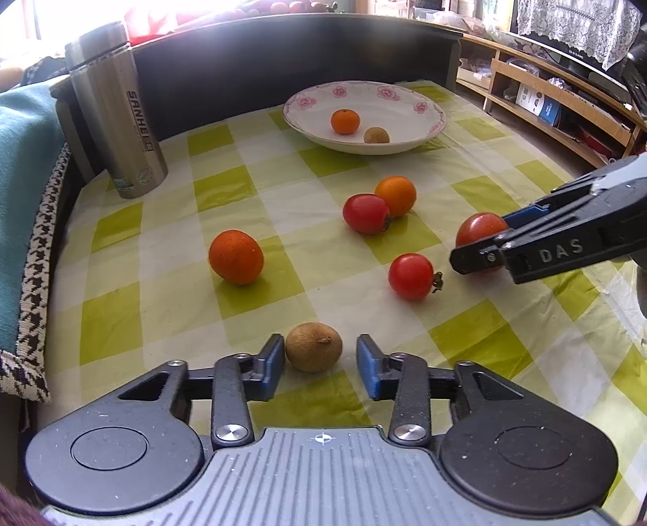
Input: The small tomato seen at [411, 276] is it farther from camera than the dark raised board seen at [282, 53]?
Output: No.
